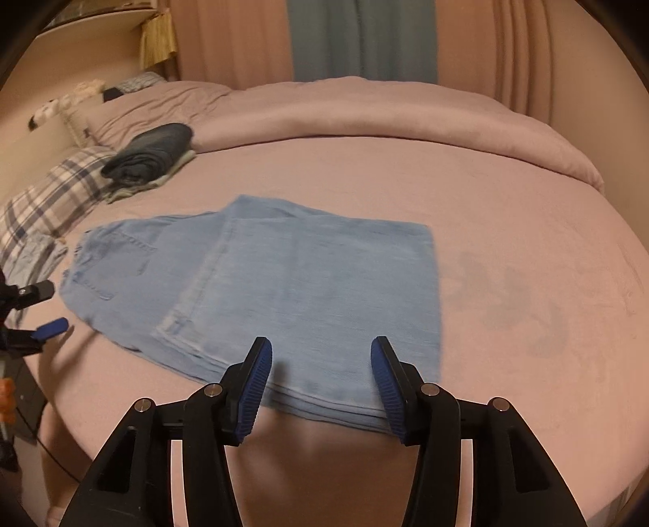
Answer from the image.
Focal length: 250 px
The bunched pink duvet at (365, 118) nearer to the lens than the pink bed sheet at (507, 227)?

no

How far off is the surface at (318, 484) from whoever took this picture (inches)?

3.8 in

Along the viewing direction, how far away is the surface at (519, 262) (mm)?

191 mm

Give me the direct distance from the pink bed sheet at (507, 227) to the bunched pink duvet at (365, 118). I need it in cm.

38.9 cm

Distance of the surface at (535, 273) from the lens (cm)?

17.9 cm

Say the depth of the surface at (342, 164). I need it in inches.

15.0 in

